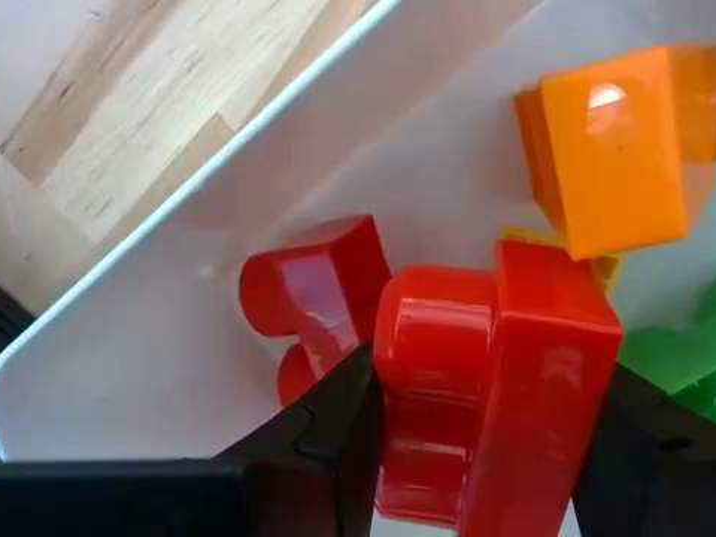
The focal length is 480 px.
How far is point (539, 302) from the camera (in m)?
0.076
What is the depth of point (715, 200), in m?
0.136
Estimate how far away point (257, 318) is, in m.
0.135
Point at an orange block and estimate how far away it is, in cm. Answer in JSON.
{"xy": [633, 120], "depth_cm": 7.4}
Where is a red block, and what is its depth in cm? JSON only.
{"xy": [497, 340], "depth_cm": 7.4}
